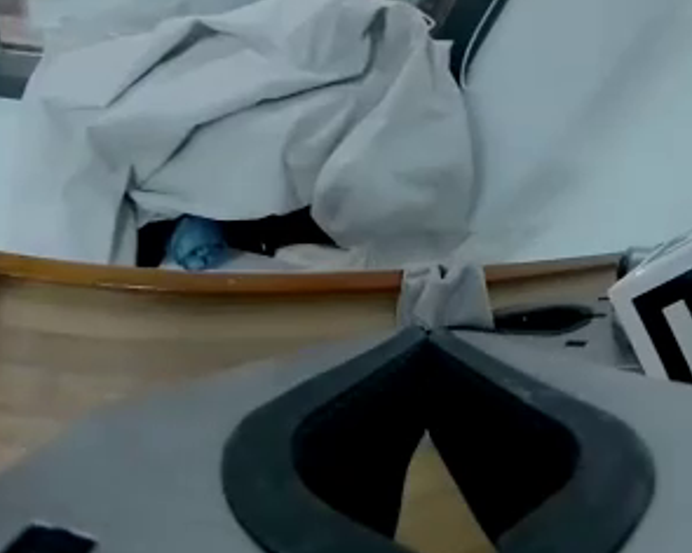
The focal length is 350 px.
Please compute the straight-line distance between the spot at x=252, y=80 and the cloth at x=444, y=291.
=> 33.6 cm
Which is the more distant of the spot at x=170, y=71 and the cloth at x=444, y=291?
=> the spot at x=170, y=71
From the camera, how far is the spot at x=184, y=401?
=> 8.2 cm
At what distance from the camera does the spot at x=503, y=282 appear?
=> 26.9 cm
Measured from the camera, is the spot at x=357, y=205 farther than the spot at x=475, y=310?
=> yes
